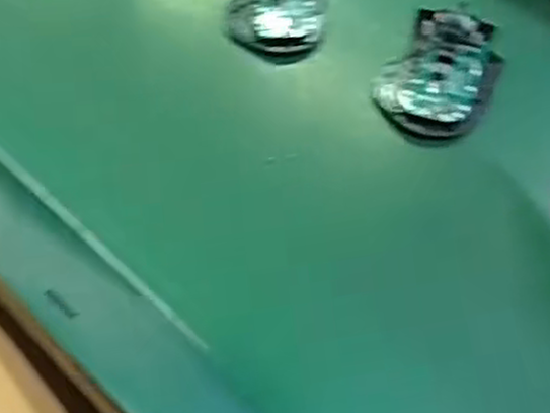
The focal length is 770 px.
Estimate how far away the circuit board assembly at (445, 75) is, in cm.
52.8
